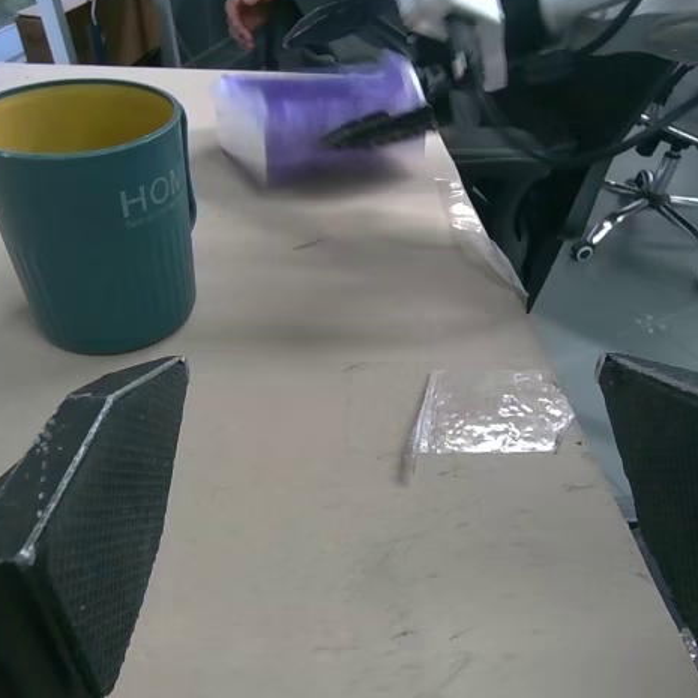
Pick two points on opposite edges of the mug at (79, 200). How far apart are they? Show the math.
Physical size ≈ 12.2 cm
Edges: (66, 80), (97, 355)
Apparent size = √((97 − 66)² + (355 − 80)²) = 277 px
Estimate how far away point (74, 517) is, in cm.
6.3
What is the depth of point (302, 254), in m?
0.33
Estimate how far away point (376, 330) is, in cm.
27.8
